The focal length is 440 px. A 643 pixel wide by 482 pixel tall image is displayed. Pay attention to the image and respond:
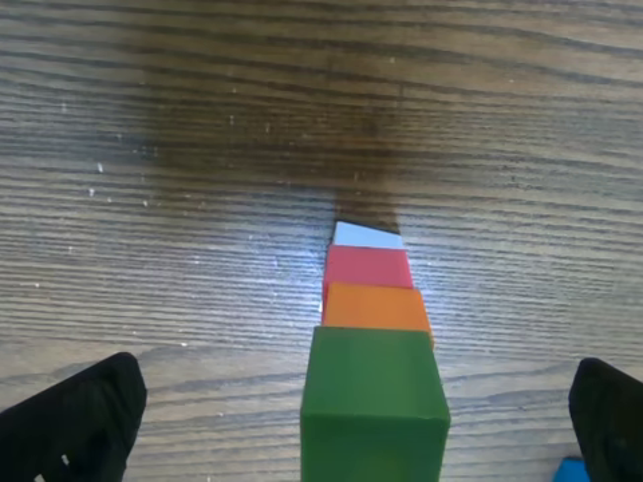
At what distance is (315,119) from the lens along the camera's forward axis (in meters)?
0.16

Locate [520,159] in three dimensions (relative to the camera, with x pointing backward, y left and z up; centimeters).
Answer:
(-15.5, -7.3, 3.0)

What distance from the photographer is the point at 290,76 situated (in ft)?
0.50

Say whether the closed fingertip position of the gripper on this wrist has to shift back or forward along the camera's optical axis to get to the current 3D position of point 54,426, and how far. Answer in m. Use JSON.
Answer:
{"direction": "back", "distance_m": 0.024}

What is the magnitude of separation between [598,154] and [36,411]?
0.18m

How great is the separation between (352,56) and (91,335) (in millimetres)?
159

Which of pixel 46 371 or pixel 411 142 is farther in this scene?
pixel 46 371

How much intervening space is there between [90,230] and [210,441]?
0.376 ft

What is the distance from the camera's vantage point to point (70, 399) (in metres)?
0.08

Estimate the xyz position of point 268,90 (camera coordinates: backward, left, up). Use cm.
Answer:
(-15.4, 1.8, 5.2)

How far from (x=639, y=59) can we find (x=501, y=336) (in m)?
0.12

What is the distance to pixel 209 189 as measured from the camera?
0.17 metres

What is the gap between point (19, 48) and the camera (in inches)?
6.13

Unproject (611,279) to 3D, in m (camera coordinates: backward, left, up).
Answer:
(-0.169, -0.118, -0.016)

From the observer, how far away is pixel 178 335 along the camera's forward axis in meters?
0.19

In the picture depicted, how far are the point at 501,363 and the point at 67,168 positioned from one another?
192 mm

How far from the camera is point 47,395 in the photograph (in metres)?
0.08

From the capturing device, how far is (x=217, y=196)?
0.554 feet

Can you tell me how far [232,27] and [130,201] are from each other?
2.94 inches

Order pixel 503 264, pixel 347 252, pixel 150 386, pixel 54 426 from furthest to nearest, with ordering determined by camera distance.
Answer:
1. pixel 150 386
2. pixel 503 264
3. pixel 347 252
4. pixel 54 426

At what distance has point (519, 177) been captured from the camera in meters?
0.16

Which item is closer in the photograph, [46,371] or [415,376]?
[415,376]

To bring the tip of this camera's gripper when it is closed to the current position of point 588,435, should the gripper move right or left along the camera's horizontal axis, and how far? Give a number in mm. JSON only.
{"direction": "right", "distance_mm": 48}

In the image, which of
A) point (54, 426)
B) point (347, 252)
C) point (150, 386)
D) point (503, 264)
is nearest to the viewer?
point (54, 426)

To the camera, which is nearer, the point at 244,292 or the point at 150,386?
the point at 244,292

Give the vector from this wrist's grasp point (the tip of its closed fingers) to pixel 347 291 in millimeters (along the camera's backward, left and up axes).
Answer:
(-16, 1, 18)

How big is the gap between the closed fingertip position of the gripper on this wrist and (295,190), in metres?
0.09
